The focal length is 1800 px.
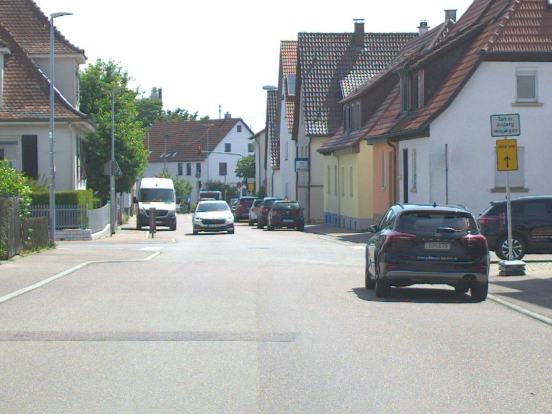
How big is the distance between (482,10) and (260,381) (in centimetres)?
5845

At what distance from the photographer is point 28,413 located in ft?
43.0

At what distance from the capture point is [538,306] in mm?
26672

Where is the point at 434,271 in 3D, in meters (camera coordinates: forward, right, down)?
(27.90, 2.46, 0.99)

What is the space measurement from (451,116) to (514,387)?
44.3 m

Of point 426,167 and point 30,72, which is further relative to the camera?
point 30,72

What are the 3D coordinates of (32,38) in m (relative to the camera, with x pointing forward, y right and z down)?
(71.82, -9.62, -6.63)

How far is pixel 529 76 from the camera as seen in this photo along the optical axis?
59.5 m

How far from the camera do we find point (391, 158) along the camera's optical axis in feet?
241

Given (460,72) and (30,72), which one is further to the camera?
(30,72)

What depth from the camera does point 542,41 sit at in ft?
195

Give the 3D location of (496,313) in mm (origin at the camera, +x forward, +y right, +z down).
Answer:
(25603, 3148, 1500)

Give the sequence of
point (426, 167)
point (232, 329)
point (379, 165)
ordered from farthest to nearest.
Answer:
point (379, 165), point (426, 167), point (232, 329)

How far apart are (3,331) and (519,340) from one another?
19.4ft

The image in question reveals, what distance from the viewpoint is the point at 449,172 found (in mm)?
59343

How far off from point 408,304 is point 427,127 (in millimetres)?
34262

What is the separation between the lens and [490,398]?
46.9 ft

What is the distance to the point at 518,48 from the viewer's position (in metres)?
59.1

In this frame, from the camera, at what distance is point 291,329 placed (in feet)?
70.6

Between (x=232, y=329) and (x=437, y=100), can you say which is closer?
(x=232, y=329)

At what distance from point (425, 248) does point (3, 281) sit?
26.1ft

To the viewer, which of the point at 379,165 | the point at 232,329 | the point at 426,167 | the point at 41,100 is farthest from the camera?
the point at 379,165

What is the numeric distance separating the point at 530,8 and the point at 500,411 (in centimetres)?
4763
